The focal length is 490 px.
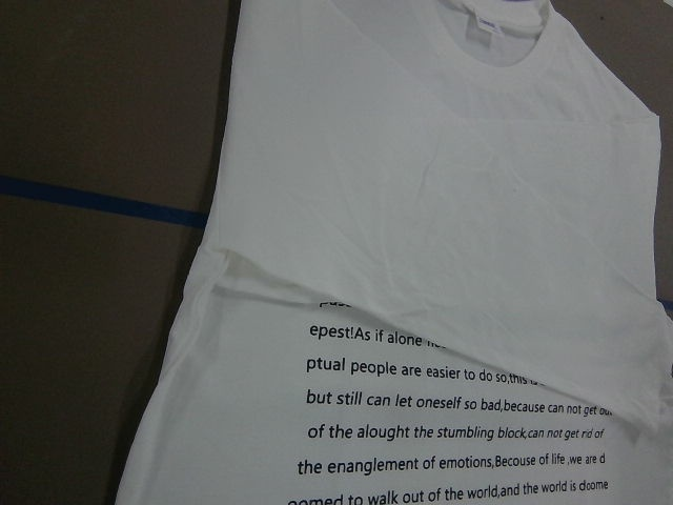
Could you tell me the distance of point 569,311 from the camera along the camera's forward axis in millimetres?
458

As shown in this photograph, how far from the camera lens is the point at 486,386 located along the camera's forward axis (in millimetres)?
400

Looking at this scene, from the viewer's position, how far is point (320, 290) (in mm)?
346

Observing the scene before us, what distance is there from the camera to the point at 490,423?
1.306 ft

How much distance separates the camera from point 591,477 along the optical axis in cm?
44.1

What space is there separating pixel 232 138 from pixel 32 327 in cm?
16.7

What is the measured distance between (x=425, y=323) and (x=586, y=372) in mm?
187

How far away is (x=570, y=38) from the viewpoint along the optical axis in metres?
0.524

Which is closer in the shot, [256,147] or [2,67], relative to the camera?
[2,67]

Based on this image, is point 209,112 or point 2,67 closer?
point 2,67

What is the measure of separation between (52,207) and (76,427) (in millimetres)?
124

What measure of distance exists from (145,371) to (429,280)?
21.8 cm

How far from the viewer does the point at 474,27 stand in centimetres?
45.9

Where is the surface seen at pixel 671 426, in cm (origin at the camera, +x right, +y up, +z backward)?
(34.6, -17.7, -50.2)

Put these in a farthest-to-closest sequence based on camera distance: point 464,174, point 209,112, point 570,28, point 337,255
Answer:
point 570,28
point 464,174
point 337,255
point 209,112

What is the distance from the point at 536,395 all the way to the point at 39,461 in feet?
1.213

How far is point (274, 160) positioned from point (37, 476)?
0.233 meters

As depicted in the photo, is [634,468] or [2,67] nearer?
[2,67]

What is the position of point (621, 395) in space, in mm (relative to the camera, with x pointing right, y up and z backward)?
(277, -136, -474)

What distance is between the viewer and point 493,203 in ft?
1.426

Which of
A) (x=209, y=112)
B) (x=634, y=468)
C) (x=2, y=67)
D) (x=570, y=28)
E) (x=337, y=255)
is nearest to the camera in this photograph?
(x=2, y=67)

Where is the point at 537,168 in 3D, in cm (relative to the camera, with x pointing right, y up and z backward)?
(19.2, 8.3, -46.8)

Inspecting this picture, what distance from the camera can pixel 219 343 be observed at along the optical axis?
0.309 metres
